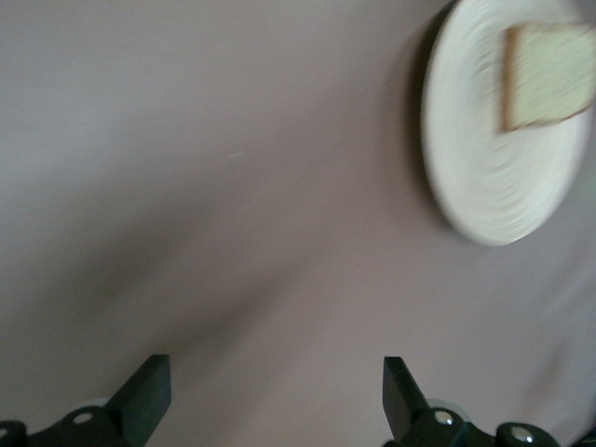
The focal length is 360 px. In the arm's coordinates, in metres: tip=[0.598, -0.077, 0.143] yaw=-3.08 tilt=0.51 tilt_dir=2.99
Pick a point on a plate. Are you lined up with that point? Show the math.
Plate: at (497, 182)
Where the gripper would land: (202, 276)
Offset right in the image ≈ 0.359 m
Offset up in the image ≈ 0.059 m
Image right, in the arm's axes = (cos(yaw), sin(yaw)) = (cos(-3.08), sin(-3.08)) = (-0.998, -0.062)
Image up, in the arm's axes = (-sin(yaw), cos(yaw)) = (0.062, -0.998)
Move = offset right · image right + offset up · image up = 0.359 · (-0.998, -0.062) + 0.059 · (0.062, -0.998) = (-0.355, -0.081) m
Target = tip + move = (0.598, -0.077) + (-0.355, -0.081) = (0.243, -0.158) m
Length of the move = √((-0.355)² + (-0.081)²) = 0.364 m
Lined up (within 0.02 m)? 0.364 ≥ 0.02, so no
